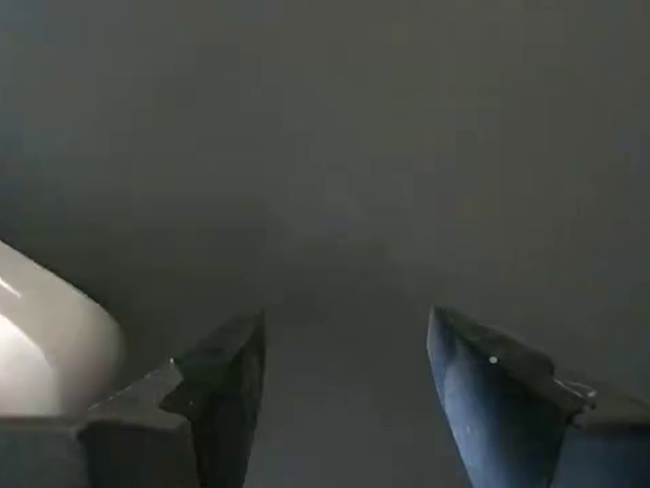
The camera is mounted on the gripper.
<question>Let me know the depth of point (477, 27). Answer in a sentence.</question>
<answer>From the look of it, point (477, 27) is 22.7 centimetres from the camera.</answer>
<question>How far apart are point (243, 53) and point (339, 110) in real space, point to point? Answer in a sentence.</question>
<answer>Point (243, 53) and point (339, 110) sit about 5.5 centimetres from each other.</answer>
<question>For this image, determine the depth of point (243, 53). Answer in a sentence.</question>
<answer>Relative to the camera, point (243, 53) sits at a depth of 21.6 centimetres.</answer>
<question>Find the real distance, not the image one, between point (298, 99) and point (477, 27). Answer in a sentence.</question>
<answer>Taking depth into account, point (298, 99) and point (477, 27) are 9.9 centimetres apart.</answer>
